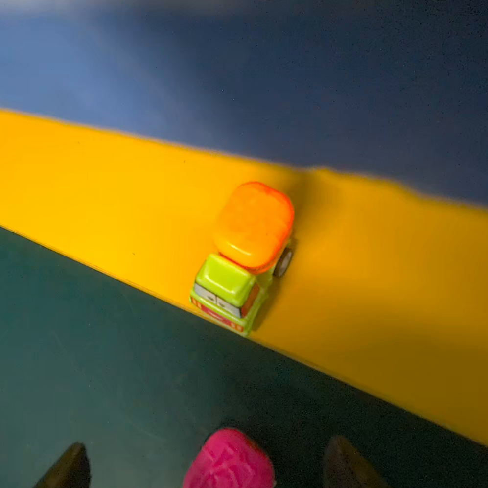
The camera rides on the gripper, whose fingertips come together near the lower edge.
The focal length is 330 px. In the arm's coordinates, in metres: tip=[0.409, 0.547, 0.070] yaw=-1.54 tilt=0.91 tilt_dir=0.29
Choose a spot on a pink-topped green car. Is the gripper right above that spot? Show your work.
Pink-topped green car: at (226, 485)
Where the gripper would land: (212, 459)
Offset right in the image ≈ 0.005 m
Offset up in the image ≈ -0.006 m
Image right, in the arm's axes = (cos(yaw), sin(yaw)) = (cos(-1.54), sin(-1.54)) = (0.031, -1.000)
Image up, in the arm's axes = (-sin(yaw), cos(yaw)) = (1.000, 0.031)
Move = offset right * image right + offset up * image up = 0.005 * (0.031, -1.000) + (-0.006) * (1.000, 0.031) = (-0.006, -0.005) m
New position = tip + move = (0.409, 0.547) + (-0.006, -0.005) = (0.403, 0.542) m
Distance to move = sqrt((-0.006)^2 + (-0.005)^2) = 0.008 m
Lined up (within 0.02 m)? 0.008 < 0.02, so yes
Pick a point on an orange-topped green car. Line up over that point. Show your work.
Orange-topped green car: at (253, 228)
Where the gripper would land: (212, 459)
Offset right in the image ≈ 0.020 m
Offset up in the image ≈ 0.072 m
Image right, in the arm's axes = (cos(yaw), sin(yaw)) = (cos(-1.54), sin(-1.54)) = (0.031, -1.000)
Image up, in the arm's axes = (-sin(yaw), cos(yaw)) = (1.000, 0.031)
Move = offset right * image right + offset up * image up = 0.020 * (0.031, -1.000) + 0.072 * (1.000, 0.031) = (0.073, -0.018) m
New position = tip + move = (0.409, 0.547) + (0.073, -0.018) = (0.482, 0.529) m
Distance to move = sqrt(0.073^2 + (-0.018)^2) = 0.075 m
Lined up before the move (within 0.02 m)? 0.075 >= 0.02, so no
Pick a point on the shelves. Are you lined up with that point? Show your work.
Shelves: at (81, 204)
Where the gripper would land: (212, 459)
Offset right in the image ≈ -0.086 m
Offset up in the image ≈ 0.125 m
Image right, in the arm's axes = (cos(yaw), sin(yaw)) = (cos(-1.54), sin(-1.54)) = (0.031, -1.000)
Image up, in the arm's axes = (-sin(yaw), cos(yaw)) = (1.000, 0.031)
Move = offset right * image right + offset up * image up = -0.086 * (0.031, -1.000) + 0.125 * (1.000, 0.031) = (0.122, 0.090) m
New position = tip + move = (0.409, 0.547) + (0.122, 0.090) = (0.531, 0.637) m
Distance to move = sqrt(0.122^2 + 0.090^2) = 0.152 m
Lined up (within 0.02 m)? 0.152 >= 0.02, so no
